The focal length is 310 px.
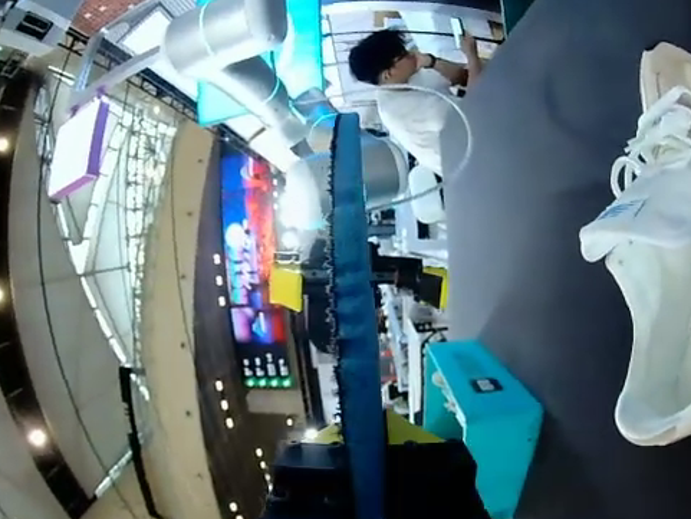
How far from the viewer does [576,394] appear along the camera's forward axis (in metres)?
0.284

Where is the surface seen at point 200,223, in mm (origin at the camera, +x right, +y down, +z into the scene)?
(-3049, -812, 5862)

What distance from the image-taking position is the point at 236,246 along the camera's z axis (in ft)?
21.375

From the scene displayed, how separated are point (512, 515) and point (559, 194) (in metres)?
0.609

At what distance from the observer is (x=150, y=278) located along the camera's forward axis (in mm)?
4701

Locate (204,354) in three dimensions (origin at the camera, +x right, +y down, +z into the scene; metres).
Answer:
(-2.968, 1.865, 5.617)

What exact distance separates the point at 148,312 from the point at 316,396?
4261 mm

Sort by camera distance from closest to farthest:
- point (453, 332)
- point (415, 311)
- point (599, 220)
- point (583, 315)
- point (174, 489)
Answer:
point (599, 220) → point (583, 315) → point (453, 332) → point (415, 311) → point (174, 489)

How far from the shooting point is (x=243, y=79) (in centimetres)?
42.9

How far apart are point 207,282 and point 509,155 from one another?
639.7 cm

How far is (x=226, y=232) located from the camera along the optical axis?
647.1 centimetres

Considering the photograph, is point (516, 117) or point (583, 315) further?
point (516, 117)

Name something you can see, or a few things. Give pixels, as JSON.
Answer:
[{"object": "insole", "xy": [354, 302]}]

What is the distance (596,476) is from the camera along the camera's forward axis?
0.649 feet

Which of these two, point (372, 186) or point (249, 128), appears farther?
point (249, 128)

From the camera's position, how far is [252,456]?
20.145 feet

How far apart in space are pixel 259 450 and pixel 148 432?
10.739ft

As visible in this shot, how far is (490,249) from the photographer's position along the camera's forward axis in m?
0.611
